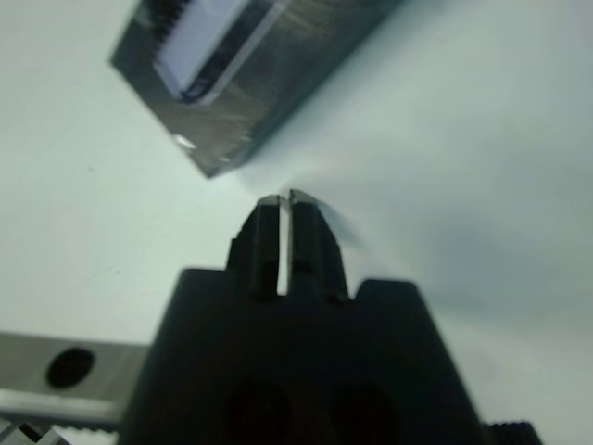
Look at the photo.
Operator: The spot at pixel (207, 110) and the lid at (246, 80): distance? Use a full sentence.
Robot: The vector from the spot at pixel (207, 110) to the lid at (246, 80) has a length of 18 millimeters.
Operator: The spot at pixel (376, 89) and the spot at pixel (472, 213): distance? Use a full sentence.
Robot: The vector from the spot at pixel (376, 89) to the spot at pixel (472, 213) has a length of 53 millimeters.
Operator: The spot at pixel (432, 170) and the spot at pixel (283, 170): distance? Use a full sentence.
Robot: The vector from the spot at pixel (432, 170) to the spot at pixel (283, 170) has a length of 53 millimeters.
